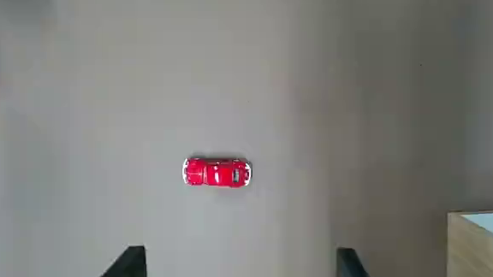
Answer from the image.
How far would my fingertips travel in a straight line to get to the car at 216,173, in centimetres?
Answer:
40.9cm
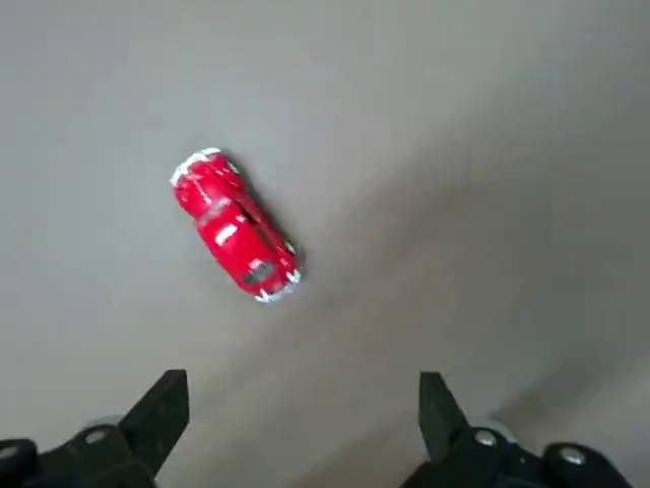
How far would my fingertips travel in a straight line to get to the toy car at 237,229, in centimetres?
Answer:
13.3cm
